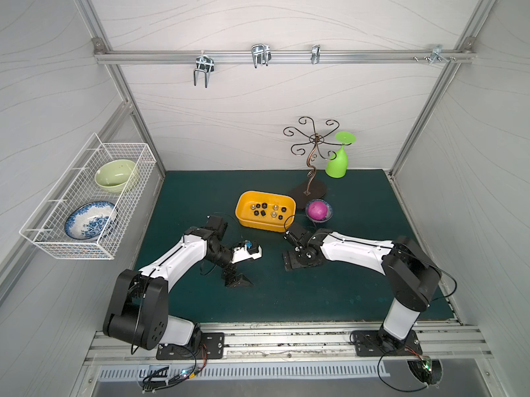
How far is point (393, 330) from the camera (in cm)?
63.0
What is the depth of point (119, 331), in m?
0.431
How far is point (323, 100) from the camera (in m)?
0.956
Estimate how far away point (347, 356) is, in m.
0.743
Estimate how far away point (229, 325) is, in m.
0.810
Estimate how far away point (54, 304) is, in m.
0.627
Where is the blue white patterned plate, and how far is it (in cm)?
(92, 221), 65.5 cm
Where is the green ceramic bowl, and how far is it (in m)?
(112, 177), 0.727 m
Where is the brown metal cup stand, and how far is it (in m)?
(317, 140), 0.904 m
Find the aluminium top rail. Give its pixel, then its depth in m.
(101, 55), 0.779 m
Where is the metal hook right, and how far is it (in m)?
(436, 55), 0.784 m
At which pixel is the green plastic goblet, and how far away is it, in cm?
(336, 167), 95.7 cm
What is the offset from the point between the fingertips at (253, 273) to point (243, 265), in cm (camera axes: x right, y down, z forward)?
-2.3, -5.2, -8.1
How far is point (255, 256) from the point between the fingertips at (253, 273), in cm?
11.0
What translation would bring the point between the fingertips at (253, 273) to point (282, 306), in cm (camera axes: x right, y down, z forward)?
9.7, 12.1, 2.4
